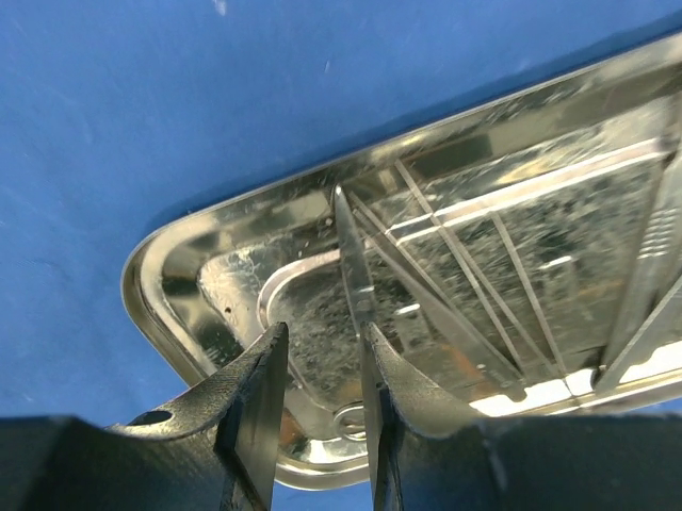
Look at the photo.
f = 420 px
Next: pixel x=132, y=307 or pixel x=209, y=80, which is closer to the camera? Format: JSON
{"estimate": "pixel x=209, y=80"}
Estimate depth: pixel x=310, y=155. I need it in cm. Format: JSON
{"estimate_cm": 12.8}
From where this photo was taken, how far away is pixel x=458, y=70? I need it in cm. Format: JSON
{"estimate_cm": 11.8}
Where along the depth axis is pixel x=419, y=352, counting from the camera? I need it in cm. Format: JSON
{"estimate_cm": 17.8}
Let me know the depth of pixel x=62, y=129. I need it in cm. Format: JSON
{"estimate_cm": 12.0}
